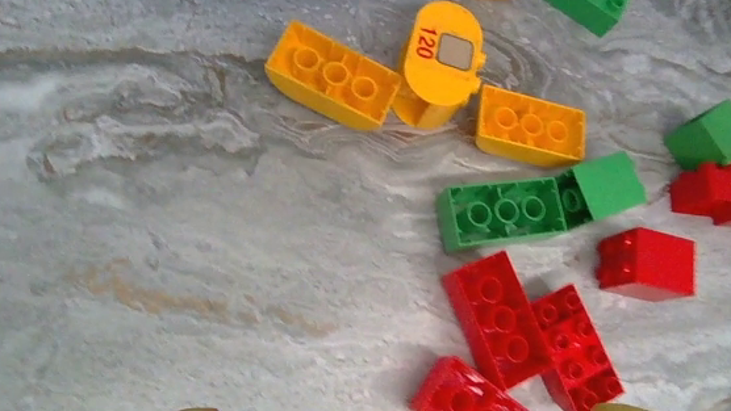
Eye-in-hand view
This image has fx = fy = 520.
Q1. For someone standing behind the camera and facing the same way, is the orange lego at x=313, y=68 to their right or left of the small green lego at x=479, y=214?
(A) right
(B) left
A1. (B)

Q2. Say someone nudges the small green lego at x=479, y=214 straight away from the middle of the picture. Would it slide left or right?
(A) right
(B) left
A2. (A)

